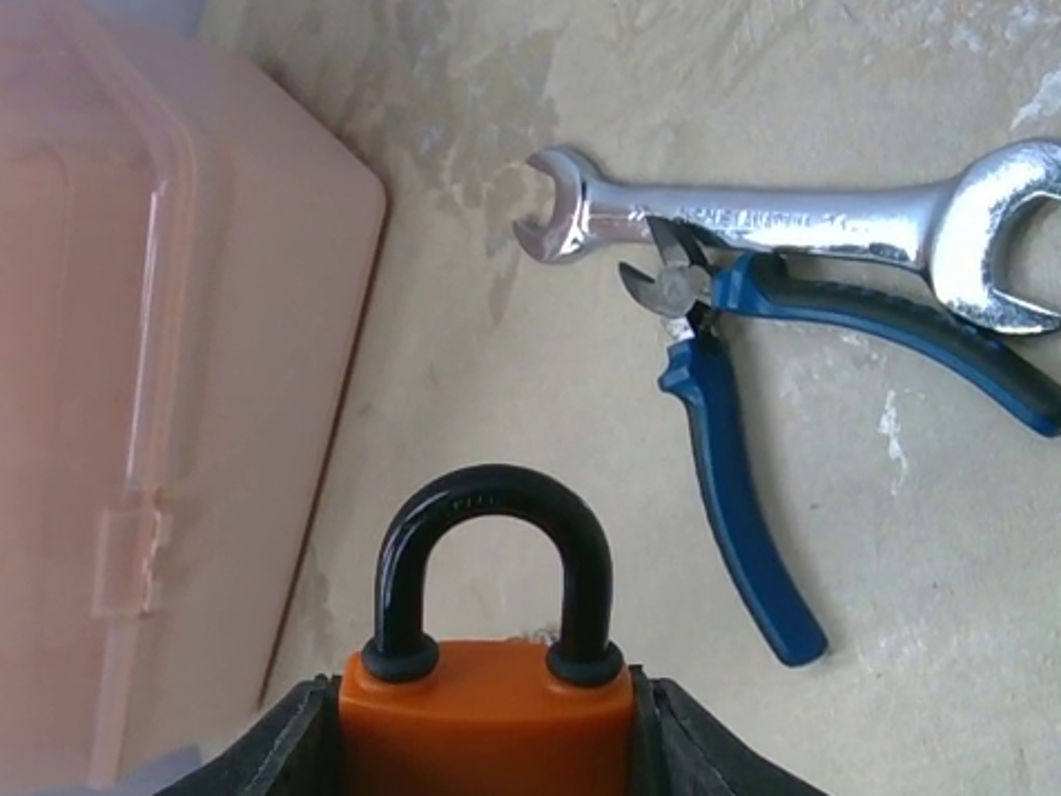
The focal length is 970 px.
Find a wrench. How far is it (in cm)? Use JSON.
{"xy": [928, 226], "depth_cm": 25.7}
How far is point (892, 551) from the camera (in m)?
0.286
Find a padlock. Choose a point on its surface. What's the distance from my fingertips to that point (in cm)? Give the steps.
Where the fingertips would meet: at (490, 689), depth ≈ 14.8 cm
Padlock: at (482, 721), depth ≈ 13.0 cm
Ahead = object depth − fingertip depth = 13.0 − 14.8 = -1.8 cm
Right of the fingertips ≈ -0.1 cm
Down from the fingertips ≈ 0.1 cm
Straight-line distance = √(ahead² + right² + down²) = √((-1.8)² + (-0.1)² + 0.1²) = 1.8 cm
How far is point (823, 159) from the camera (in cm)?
28.7
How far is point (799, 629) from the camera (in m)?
0.304
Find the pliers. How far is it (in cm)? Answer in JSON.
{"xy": [692, 293], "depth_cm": 31.1}
